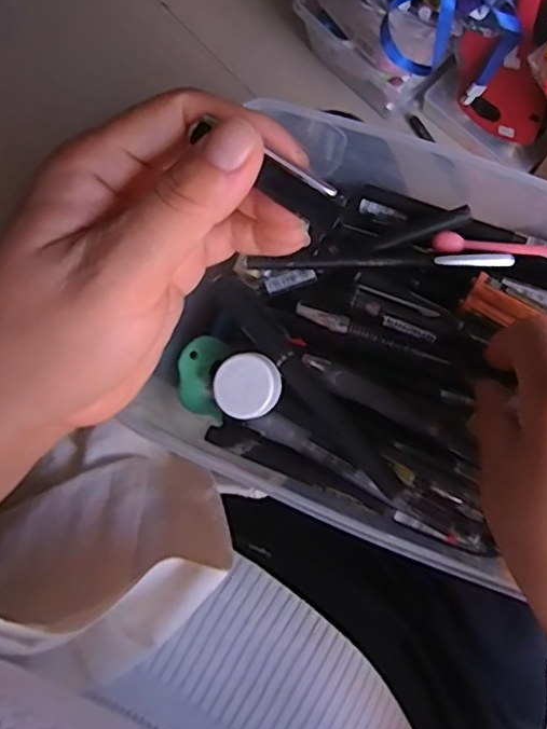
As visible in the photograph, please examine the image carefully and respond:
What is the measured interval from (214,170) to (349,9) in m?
0.645

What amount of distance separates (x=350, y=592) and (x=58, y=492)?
0.487ft

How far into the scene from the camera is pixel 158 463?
32.9cm

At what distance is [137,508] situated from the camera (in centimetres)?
30.6

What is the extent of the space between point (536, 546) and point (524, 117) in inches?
24.43

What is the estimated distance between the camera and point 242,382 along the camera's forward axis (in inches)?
11.36

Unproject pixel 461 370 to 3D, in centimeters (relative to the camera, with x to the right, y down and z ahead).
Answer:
(9.2, 0.2, 29.0)

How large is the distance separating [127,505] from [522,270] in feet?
0.795

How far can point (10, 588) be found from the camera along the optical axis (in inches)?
11.73

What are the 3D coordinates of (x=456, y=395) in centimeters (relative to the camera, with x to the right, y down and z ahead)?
(8.8, 1.3, 28.8)

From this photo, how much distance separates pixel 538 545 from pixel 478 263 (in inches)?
6.02

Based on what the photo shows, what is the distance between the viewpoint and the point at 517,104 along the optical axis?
65.7 cm

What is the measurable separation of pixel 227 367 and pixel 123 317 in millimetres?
117

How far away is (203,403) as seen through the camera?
0.325 meters

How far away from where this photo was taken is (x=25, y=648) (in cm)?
25.2

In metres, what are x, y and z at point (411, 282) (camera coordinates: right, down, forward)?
(0.076, -0.046, 0.324)

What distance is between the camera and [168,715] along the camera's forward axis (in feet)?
0.864

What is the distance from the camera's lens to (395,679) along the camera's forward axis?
0.310 meters
